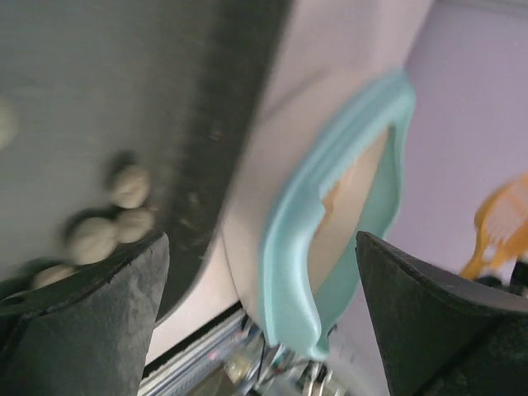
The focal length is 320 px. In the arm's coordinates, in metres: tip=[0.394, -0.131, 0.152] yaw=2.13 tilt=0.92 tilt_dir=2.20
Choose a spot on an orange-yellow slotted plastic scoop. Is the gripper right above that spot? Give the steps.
Orange-yellow slotted plastic scoop: at (501, 219)
Spot straight below the gripper: (93, 133)
Offset right in the image ≈ 0.352 m
Offset up in the image ≈ -0.223 m
Image right, in the arm's axes = (cos(yaw), sin(yaw)) = (cos(2.13), sin(2.13)) = (-0.531, 0.848)
Image up, in the arm's axes = (-sin(yaw), cos(yaw)) = (-0.848, -0.531)
Move = offset right × image right + offset up × image up = 0.352 × (-0.531, 0.848) + (-0.223) × (-0.848, -0.531) = (0.002, 0.417) m
Goal = tip + move = (0.394, -0.131) + (0.002, 0.417) = (0.396, 0.286) m
Length of the move = √(0.002² + 0.417²) = 0.417 m
Lined up (within 0.02 m)? 0.417 ≥ 0.02, so no
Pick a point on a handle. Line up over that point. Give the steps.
Handle: at (298, 321)
Spot straight below the gripper: (93, 133)
Offset right in the image ≈ 0.088 m
Offset up in the image ≈ -0.290 m
Image right, in the arm's axes = (cos(yaw), sin(yaw)) = (cos(2.13), sin(2.13)) = (-0.531, 0.848)
Image up, in the arm's axes = (-sin(yaw), cos(yaw)) = (-0.848, -0.531)
Move = offset right × image right + offset up × image up = 0.088 × (-0.531, 0.848) + (-0.290) × (-0.848, -0.531) = (0.199, 0.229) m
Goal = tip + move = (0.394, -0.131) + (0.199, 0.229) = (0.593, 0.098) m
Length of the move = √(0.199² + 0.229²) = 0.303 m
Lined up before moving (within 0.02 m)? 0.303 ≥ 0.02, so no
